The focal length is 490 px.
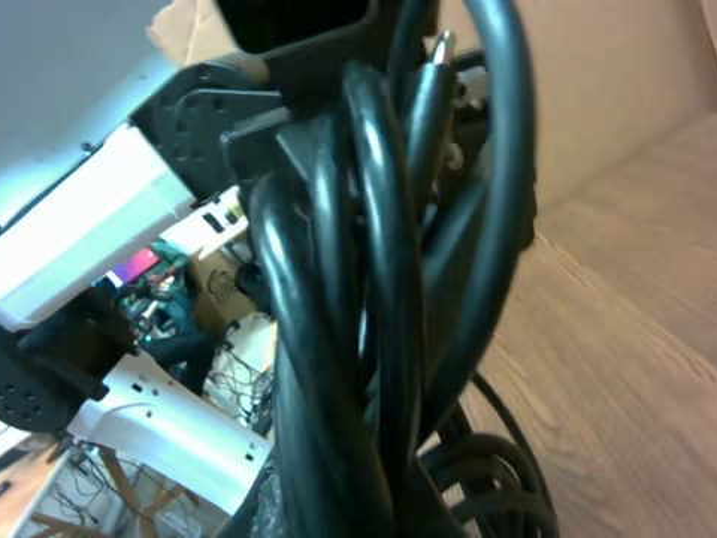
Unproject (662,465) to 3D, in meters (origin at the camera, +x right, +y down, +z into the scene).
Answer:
(0.275, 0.178, 0.433)

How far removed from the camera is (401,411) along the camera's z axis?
0.071 metres

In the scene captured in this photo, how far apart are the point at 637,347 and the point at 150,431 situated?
0.515m

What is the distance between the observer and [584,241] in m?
0.776

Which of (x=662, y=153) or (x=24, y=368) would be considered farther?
(x=662, y=153)

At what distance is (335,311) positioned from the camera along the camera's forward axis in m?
0.068

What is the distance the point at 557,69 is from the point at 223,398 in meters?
2.905

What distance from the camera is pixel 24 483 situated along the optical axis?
155.1cm

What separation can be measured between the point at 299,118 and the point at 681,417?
0.490 metres

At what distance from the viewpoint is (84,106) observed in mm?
3651

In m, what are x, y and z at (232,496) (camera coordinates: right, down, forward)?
(-0.100, 0.181, 0.385)

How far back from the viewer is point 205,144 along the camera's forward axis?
0.233 m

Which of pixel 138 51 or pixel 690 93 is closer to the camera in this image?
pixel 690 93

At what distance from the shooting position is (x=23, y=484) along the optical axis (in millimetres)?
1548

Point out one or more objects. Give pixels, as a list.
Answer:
- cables (335, 299)

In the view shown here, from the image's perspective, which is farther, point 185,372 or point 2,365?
point 185,372

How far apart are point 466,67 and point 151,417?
33.7cm

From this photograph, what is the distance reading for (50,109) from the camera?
3.613 metres
